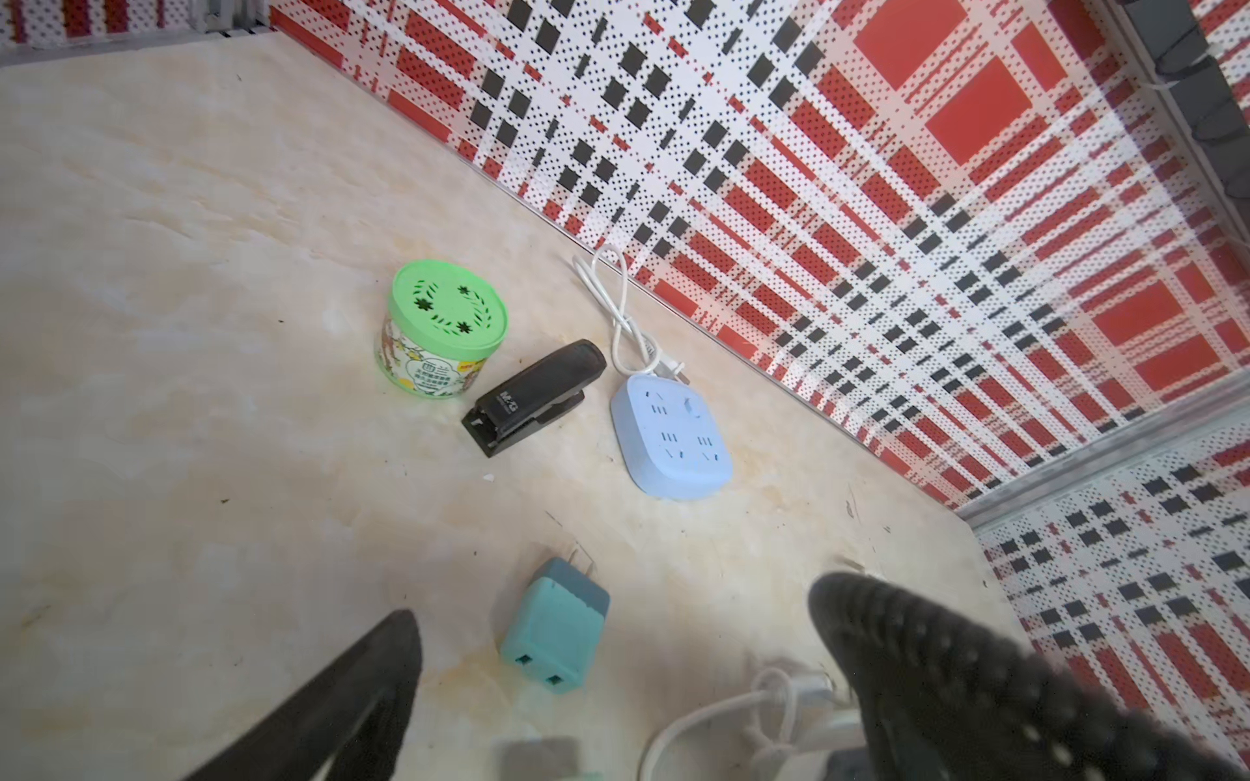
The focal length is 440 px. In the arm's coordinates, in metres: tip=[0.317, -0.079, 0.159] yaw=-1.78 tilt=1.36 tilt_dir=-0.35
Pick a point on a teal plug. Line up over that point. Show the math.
Teal plug: pixel (549, 646)
Spot straight below the gripper: (418, 776)
Error right in the image ≈ 0.038 m
Error up in the image ≈ 0.045 m
Image right, in the arm's axes = (cos(yaw), sin(yaw)) = (cos(-1.78), sin(-1.78)) = (-0.208, -0.978)
Image up, in the arm's axes = (-sin(yaw), cos(yaw)) = (0.978, -0.208)
Move = error right × image right + error up × image up = 0.038 × (-0.208, -0.978) + 0.045 × (0.978, -0.208) = (0.036, -0.047) m
Goal = tip + move = (0.317, -0.079) + (0.036, -0.047) = (0.353, -0.126) m
Distance to move = √(0.036² + (-0.047)²) = 0.059 m
Already lined up (within 0.02 m)? 0.059 ≥ 0.02, so no
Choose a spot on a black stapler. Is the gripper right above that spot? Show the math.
Black stapler: pixel (540, 392)
Spot straight below the gripper: (418, 776)
Error right in the image ≈ 0.001 m
Error up in the image ≈ 0.172 m
Image right, in the arm's axes = (cos(yaw), sin(yaw)) = (cos(-1.78), sin(-1.78)) = (-0.208, -0.978)
Image up, in the arm's axes = (-sin(yaw), cos(yaw)) = (0.978, -0.208)
Move = error right × image right + error up × image up = 0.001 × (-0.208, -0.978) + 0.172 × (0.978, -0.208) = (0.168, -0.037) m
Goal = tip + move = (0.317, -0.079) + (0.168, -0.037) = (0.485, -0.116) m
Distance to move = √(0.168² + (-0.037)²) = 0.172 m
Lined up (within 0.02 m)? 0.172 ≥ 0.02, so no
